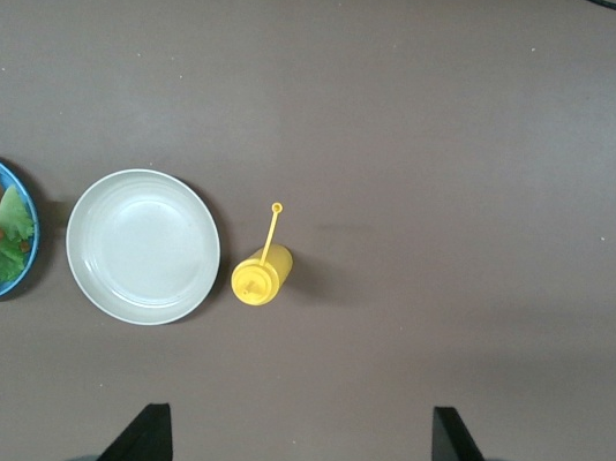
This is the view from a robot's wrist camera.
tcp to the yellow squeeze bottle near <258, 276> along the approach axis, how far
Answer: 26.2cm.
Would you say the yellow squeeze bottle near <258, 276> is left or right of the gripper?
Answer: Left.
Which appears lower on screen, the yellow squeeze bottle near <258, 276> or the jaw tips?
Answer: The jaw tips.
